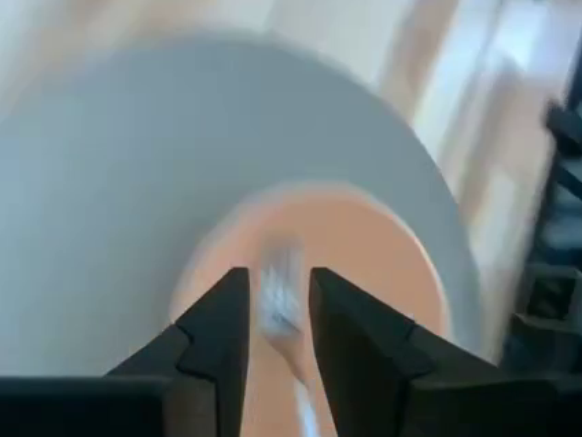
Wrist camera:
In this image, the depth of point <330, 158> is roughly 32.2 cm.
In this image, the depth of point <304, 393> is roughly 28.2 cm.
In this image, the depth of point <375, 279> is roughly 25.8 cm.
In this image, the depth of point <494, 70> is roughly 40.7 cm.
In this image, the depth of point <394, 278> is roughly 25.8 cm.
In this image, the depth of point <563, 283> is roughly 37.0 cm.
